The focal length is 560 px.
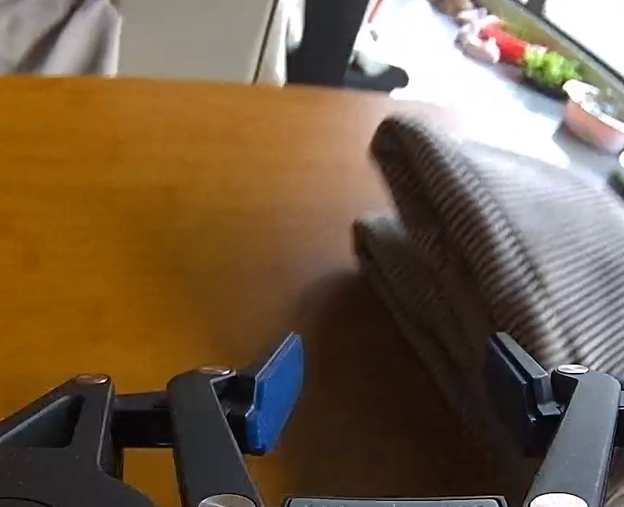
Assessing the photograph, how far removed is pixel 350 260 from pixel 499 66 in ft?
7.732

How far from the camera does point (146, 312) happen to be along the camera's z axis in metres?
0.238

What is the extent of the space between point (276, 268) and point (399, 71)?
1.624m

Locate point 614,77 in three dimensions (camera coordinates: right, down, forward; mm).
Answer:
(1324, -769, 2147)

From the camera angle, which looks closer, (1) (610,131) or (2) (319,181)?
(2) (319,181)

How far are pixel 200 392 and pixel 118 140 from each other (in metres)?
0.261

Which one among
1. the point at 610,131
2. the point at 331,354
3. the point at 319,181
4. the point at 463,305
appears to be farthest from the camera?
the point at 610,131

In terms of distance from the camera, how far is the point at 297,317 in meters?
0.259

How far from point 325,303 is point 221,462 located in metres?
0.194

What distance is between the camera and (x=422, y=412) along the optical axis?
0.233 metres

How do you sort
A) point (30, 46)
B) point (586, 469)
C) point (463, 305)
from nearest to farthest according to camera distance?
1. point (586, 469)
2. point (463, 305)
3. point (30, 46)

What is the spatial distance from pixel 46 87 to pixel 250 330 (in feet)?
0.768

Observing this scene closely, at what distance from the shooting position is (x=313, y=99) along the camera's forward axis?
420 millimetres

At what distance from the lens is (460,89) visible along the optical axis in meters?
2.001

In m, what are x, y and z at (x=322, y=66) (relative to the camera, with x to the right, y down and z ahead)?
(0.021, -0.476, 1.392)

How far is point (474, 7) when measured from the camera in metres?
2.852

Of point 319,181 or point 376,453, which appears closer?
point 376,453

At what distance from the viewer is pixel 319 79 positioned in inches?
55.99

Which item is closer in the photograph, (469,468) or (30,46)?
(469,468)

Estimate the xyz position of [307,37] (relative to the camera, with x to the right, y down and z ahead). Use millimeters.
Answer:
(-19, -519, 1295)

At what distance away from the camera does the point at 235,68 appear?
0.777 metres

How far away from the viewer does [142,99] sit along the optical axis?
0.362 metres

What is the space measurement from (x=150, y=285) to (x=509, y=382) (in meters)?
0.180
